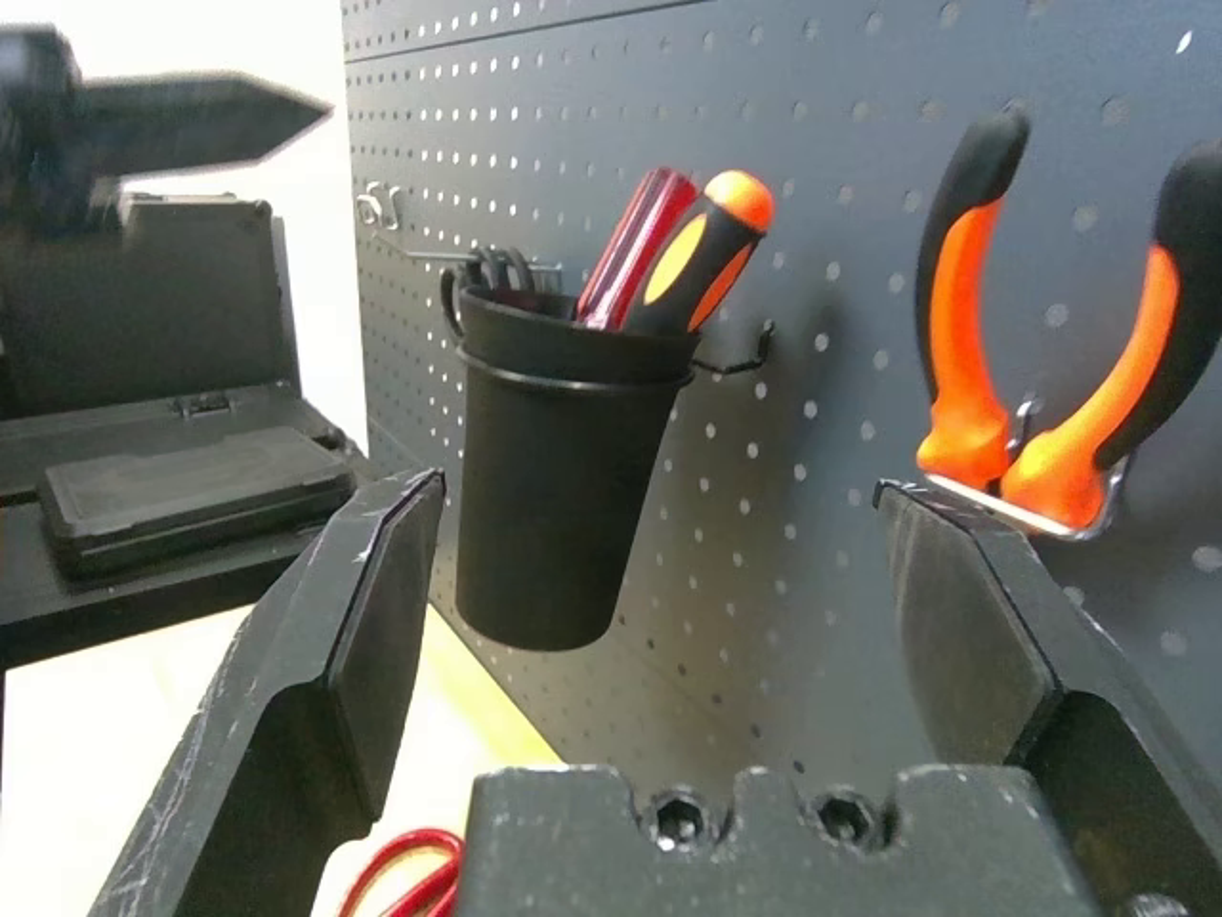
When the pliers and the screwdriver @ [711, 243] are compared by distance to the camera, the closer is the pliers.
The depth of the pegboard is 39.7 cm.
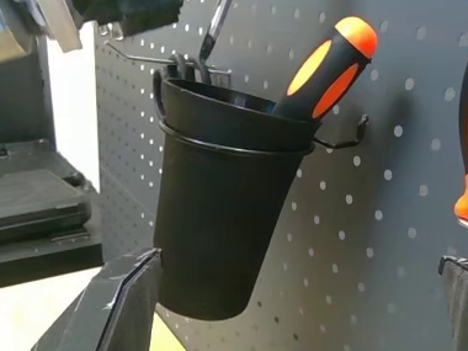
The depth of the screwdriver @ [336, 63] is 22.0 cm.
